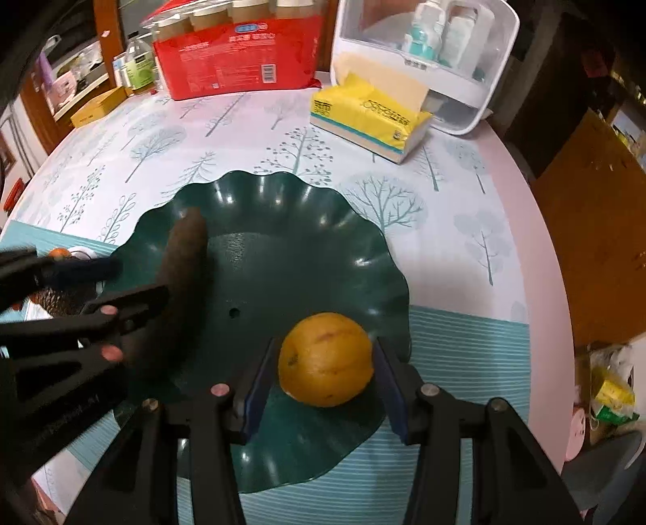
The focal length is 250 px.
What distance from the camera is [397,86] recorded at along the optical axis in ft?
0.757

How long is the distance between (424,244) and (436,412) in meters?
0.174

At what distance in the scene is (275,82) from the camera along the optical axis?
0.318 m

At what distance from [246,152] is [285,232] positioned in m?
0.135

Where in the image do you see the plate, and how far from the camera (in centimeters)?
[323,210], 19.1 centimeters

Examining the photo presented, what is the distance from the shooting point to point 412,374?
8.6cm

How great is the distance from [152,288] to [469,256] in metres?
0.260

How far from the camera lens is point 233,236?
7.48 inches

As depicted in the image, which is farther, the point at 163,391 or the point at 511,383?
the point at 511,383

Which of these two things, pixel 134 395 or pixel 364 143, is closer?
pixel 134 395

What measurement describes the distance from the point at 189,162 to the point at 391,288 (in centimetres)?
26.1

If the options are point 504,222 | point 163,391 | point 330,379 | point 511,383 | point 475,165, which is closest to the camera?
point 330,379

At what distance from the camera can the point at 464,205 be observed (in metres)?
0.243

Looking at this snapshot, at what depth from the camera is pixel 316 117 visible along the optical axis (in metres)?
0.267

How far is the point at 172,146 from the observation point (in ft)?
0.824

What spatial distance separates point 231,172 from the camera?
0.191 m

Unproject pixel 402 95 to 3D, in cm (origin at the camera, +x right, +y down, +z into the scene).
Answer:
(9.7, -22.5, 23.2)

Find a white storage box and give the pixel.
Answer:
[424, 61]

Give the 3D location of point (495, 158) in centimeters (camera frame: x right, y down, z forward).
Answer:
(29.5, -20.4, 31.1)
